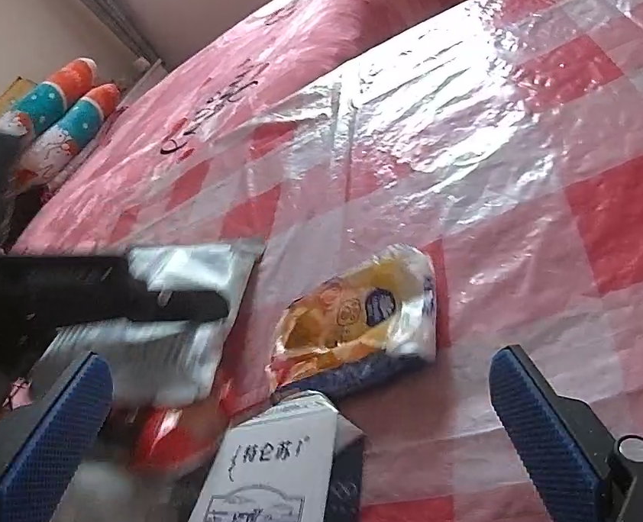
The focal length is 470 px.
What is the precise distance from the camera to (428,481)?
13.9 cm

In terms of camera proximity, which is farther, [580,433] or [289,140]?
[289,140]

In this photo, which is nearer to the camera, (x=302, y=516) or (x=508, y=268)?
(x=302, y=516)

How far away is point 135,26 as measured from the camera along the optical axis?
2.642 metres

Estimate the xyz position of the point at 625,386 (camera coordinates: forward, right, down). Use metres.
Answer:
(0.116, 0.091, 0.039)

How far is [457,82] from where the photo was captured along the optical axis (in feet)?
0.892

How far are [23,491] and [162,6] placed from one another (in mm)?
3116

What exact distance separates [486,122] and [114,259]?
19.2 cm

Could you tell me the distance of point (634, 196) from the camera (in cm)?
14.9

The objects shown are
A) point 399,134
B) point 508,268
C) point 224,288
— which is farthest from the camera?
point 399,134

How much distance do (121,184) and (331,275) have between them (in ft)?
3.145

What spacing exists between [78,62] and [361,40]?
181.1 centimetres

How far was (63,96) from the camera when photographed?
1886mm

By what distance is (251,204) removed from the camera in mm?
339

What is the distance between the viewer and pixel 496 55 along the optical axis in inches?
10.35

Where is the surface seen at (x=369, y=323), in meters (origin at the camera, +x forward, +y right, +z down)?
(0.183, 0.019, 0.024)

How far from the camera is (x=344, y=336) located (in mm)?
187

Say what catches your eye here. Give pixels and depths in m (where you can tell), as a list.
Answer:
- red wrapper (179, 428)
- pink bed (302, 24)
- yellow snack wrapper (363, 321): 0.185 m
- silver packet (187, 275): 0.246 m
